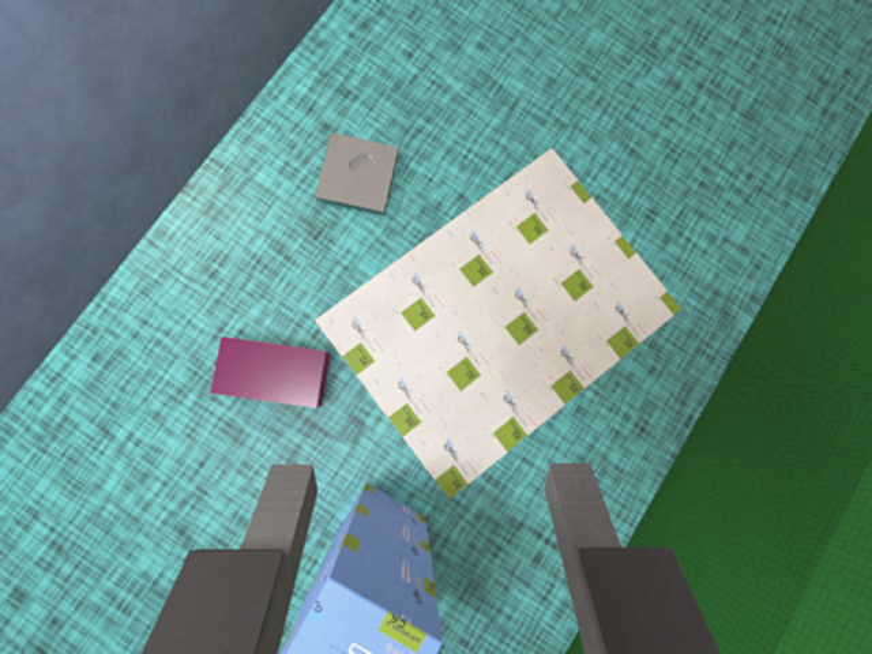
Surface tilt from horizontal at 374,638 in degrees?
0
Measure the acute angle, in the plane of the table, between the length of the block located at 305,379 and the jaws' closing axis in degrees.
8
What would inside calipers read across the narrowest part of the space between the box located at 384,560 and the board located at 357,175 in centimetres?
25.5
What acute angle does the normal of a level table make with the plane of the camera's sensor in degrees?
82
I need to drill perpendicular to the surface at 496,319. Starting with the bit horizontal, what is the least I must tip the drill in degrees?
90
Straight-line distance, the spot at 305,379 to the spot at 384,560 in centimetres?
17.6
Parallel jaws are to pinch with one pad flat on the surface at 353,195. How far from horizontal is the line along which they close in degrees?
90
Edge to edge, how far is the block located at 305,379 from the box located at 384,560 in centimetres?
8.1
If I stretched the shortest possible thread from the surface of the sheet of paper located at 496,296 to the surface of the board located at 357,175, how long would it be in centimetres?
4.3
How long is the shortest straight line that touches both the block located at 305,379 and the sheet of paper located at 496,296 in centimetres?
0.6
